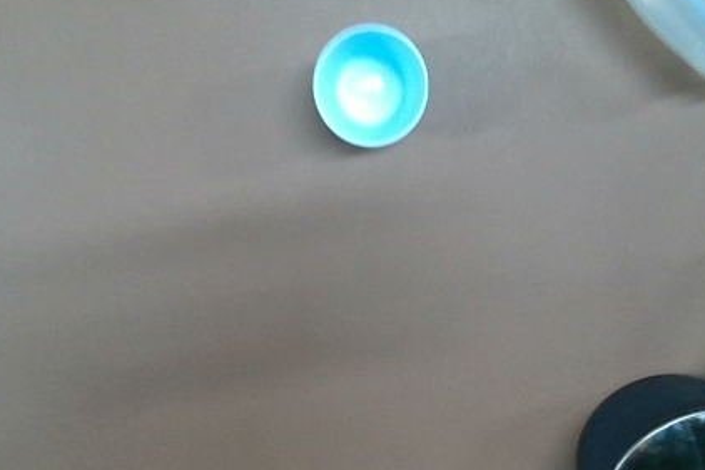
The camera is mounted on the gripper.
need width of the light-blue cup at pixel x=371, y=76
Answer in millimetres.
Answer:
Something like 85 mm.
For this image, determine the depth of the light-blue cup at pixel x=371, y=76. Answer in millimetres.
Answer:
The camera is 495 mm from the light-blue cup at pixel x=371, y=76.
